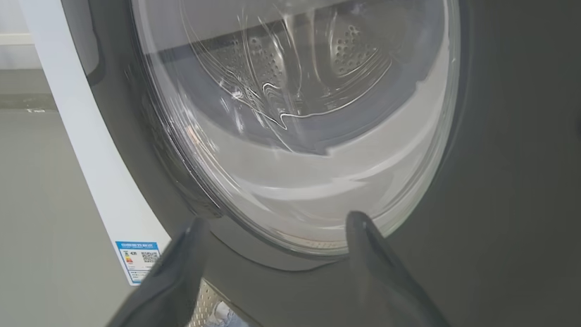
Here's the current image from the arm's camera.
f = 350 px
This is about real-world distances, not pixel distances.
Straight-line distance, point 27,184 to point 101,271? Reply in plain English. Roughly 39.8cm in a straight line.
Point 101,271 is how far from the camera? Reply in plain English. Its depth is about 63.4cm.
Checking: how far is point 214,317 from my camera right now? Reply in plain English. The camera is 49.7cm from point 214,317.
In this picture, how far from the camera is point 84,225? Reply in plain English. Roughly 73.0cm from the viewpoint.
